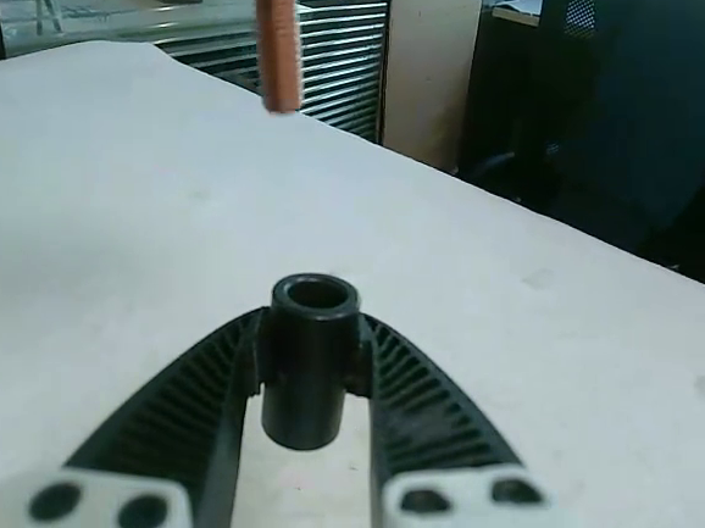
Question: How long is the black cylindrical sleeve in reality?
a: 0.042 m
b: 0.138 m
c: 0.062 m
d: 0.093 m
Answer: a

Question: the black cylindrical sleeve, width
Answer: 0.019 m

